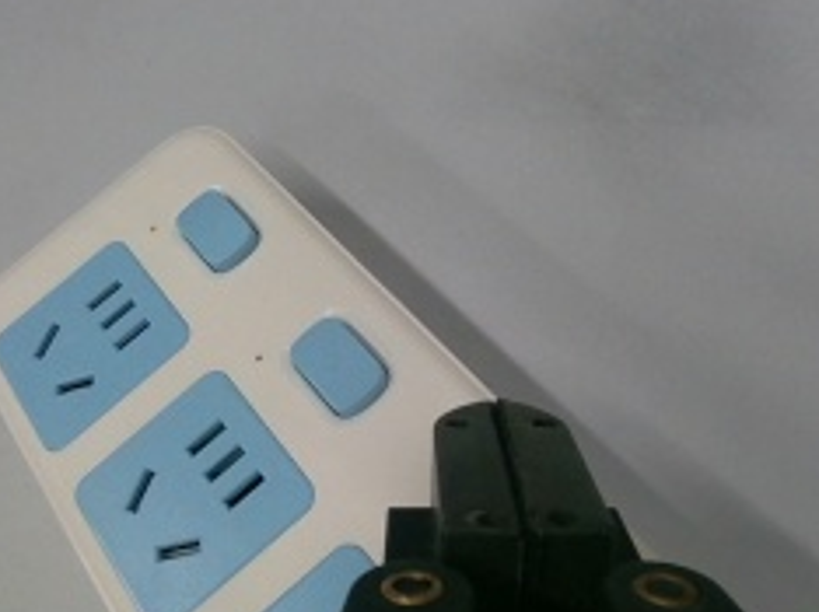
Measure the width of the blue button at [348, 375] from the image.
12 millimeters.
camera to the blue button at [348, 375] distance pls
127 millimeters.
